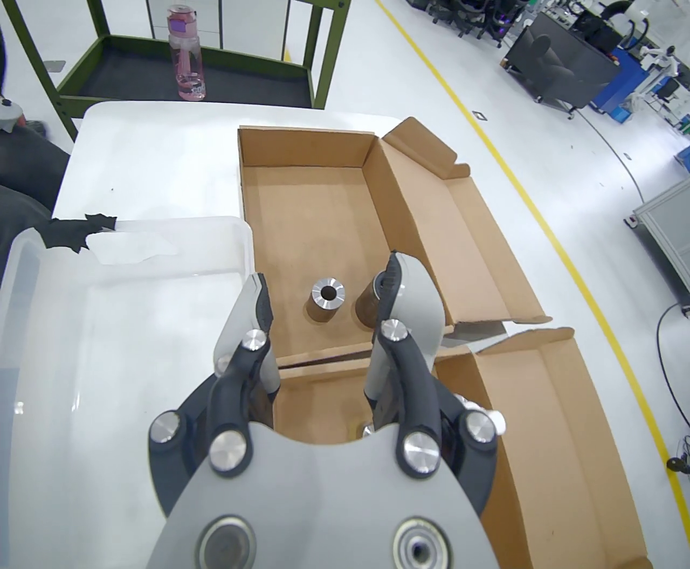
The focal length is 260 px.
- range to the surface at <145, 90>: 695 mm
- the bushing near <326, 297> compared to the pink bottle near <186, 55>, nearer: the bushing
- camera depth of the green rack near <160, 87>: 714 mm
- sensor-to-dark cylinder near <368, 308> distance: 300 mm
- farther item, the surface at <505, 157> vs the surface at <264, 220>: the surface at <505, 157>
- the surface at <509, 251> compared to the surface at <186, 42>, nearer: the surface at <509, 251>
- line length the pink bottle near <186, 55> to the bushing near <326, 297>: 775 mm
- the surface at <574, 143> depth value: 2453 mm
